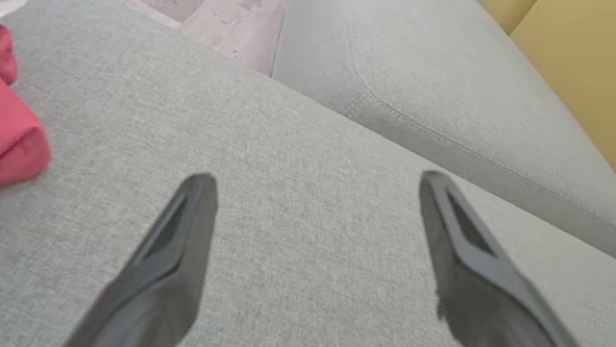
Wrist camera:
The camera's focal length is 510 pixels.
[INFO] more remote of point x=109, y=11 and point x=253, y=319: Point x=109, y=11.
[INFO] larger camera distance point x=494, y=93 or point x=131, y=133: Point x=494, y=93.
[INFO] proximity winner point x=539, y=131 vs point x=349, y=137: Point x=349, y=137.
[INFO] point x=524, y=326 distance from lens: 70 mm.
